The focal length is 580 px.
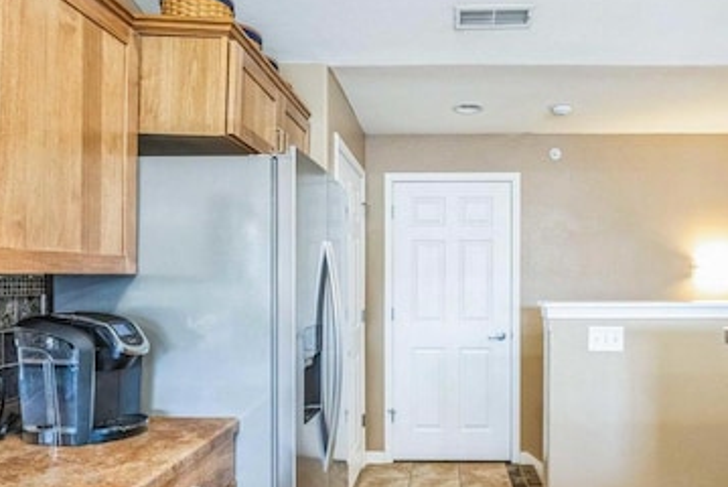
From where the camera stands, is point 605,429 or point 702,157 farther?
point 702,157

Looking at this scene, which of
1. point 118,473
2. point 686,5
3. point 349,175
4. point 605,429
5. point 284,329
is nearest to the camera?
point 118,473

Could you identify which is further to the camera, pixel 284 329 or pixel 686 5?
pixel 686 5

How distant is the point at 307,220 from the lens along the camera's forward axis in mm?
2027

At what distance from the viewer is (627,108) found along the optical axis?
3580 mm

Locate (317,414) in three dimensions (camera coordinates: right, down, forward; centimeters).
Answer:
(-16, 64, 213)

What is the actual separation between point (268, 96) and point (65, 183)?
3.17 feet

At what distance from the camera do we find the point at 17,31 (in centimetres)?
146

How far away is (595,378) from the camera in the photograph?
269 centimetres

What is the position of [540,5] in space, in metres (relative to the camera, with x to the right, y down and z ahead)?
(0.72, -0.96, 2.34)

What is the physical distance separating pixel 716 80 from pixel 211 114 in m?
2.68

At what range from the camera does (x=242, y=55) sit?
2070mm

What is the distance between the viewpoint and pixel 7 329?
6.16 ft

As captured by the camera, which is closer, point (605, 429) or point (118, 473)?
point (118, 473)

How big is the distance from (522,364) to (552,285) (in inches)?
24.9

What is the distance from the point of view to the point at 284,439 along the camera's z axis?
1843 millimetres

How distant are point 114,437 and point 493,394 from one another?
3.03 m

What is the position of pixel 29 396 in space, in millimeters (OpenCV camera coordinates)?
(-884, 419, 1659)

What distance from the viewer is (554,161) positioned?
13.9 ft

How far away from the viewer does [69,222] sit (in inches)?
64.1

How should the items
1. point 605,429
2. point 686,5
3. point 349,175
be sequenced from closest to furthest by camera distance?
point 686,5
point 605,429
point 349,175

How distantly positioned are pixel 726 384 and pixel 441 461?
2.17m

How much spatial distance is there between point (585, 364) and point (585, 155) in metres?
2.04
